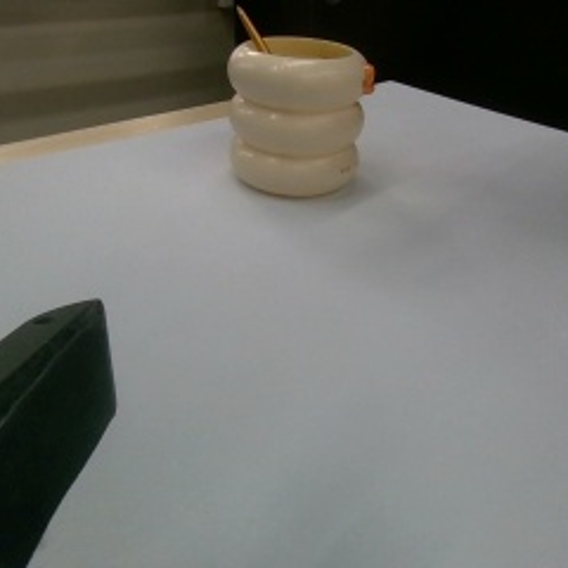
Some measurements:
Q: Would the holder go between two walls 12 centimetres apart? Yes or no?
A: yes
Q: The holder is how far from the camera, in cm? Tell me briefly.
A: Maybe 35 centimetres.
